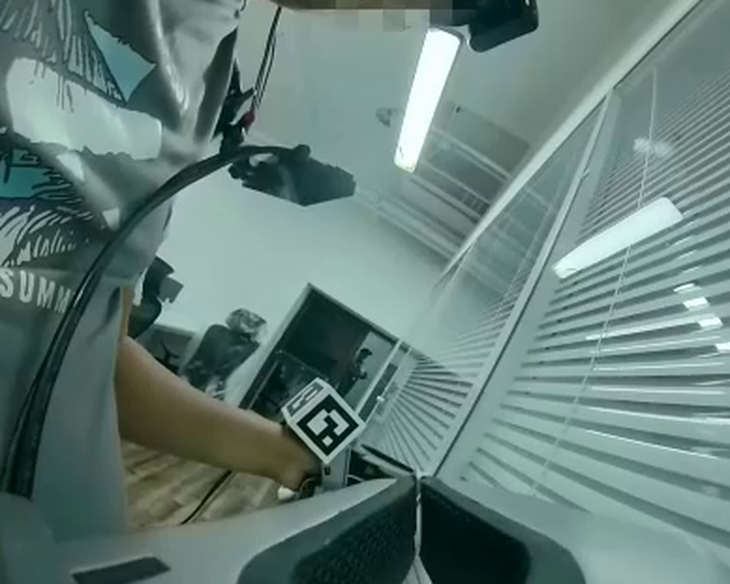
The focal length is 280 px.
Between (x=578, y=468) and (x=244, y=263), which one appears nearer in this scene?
(x=578, y=468)

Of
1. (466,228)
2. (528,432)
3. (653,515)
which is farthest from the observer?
(466,228)

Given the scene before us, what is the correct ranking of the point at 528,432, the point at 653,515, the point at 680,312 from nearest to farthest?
the point at 653,515
the point at 680,312
the point at 528,432

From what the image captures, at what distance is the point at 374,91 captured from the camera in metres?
2.685

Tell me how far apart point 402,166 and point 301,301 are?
77.79 inches

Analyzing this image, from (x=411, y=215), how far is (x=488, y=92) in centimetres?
164.7

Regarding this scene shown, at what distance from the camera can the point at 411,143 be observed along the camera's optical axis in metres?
2.222

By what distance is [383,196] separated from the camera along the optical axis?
3759 millimetres

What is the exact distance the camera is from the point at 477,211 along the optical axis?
299.4 centimetres

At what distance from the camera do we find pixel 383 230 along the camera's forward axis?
12.766 feet

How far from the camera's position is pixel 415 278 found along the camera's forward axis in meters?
3.760

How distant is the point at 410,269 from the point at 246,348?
7.522 ft

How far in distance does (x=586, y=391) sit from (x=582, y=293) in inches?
6.66

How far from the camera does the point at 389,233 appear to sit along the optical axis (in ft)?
12.746

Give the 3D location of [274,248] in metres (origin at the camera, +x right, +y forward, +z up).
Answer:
(-1.160, 3.709, 0.566)

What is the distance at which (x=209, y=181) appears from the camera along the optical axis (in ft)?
12.528

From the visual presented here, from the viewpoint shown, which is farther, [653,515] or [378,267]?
[378,267]

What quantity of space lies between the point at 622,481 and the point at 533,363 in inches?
9.13

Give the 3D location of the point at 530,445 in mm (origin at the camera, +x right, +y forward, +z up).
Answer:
(181, 248, -169)

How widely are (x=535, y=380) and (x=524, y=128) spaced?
282.0 cm

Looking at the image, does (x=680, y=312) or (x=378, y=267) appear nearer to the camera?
(x=680, y=312)

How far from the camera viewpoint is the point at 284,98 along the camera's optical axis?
3.302 m

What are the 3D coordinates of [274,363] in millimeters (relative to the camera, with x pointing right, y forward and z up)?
(-1135, 3438, -853)
